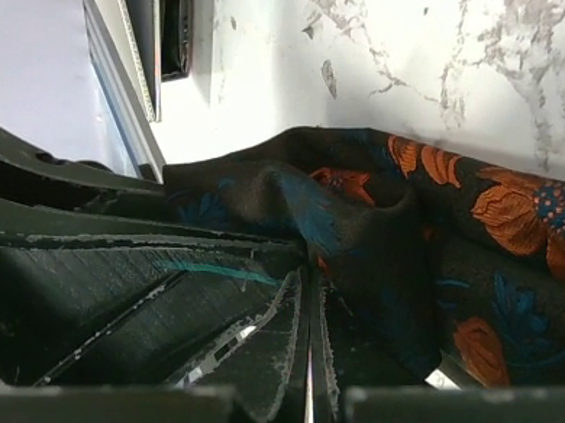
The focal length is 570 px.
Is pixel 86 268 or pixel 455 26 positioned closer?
pixel 455 26

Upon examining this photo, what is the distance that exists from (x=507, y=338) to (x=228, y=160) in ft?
0.287

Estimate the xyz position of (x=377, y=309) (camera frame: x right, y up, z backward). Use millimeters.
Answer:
(21, -21, -121)

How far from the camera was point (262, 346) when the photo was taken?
96 millimetres

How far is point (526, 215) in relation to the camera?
0.098 m

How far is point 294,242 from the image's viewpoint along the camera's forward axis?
14.6 centimetres

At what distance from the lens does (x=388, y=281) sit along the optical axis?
11.9cm

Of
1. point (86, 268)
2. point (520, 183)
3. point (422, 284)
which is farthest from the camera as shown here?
point (86, 268)

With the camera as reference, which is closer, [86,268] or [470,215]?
[470,215]

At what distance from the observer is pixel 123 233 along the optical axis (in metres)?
0.144

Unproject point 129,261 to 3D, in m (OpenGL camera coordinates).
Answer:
(-0.038, -0.013, -0.146)

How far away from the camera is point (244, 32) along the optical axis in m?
0.212

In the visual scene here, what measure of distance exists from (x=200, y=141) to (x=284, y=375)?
0.793 ft

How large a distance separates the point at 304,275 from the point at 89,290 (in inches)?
2.19

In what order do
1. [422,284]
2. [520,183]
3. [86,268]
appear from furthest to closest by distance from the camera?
[86,268]
[422,284]
[520,183]

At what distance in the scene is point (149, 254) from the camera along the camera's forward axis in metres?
0.145

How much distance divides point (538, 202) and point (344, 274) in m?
0.044

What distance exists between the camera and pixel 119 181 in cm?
17.2

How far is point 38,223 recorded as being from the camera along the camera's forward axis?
0.140 metres

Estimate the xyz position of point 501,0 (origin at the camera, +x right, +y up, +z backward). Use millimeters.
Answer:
(39, 38, -98)

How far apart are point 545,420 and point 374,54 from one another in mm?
118

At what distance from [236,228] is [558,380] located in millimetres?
87
